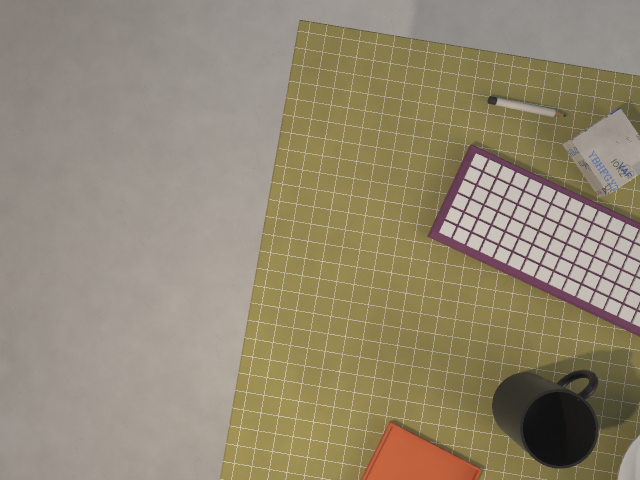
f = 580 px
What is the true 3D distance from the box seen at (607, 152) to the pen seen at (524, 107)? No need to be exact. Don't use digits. Twelve centimetres.
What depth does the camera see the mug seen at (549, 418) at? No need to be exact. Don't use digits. Seventy-three centimetres.
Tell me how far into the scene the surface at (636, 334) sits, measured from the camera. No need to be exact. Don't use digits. Seventy-four centimetres.
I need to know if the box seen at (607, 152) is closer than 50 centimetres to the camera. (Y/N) N.
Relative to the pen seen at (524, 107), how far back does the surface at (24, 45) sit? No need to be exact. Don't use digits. Sixty-seven centimetres.
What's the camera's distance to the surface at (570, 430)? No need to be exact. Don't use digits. Sixty-nine centimetres.
